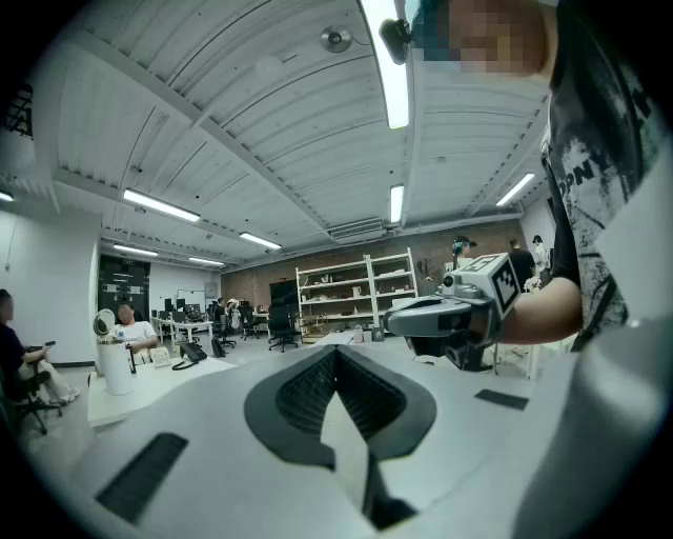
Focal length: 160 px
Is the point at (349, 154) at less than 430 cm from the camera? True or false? true
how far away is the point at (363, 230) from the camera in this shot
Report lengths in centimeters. ~384.8 cm
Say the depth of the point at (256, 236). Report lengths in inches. ~127.4 in
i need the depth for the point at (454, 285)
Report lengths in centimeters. ~20.1 cm
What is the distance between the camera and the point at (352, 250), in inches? ~177.4 in
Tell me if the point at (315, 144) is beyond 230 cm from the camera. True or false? false
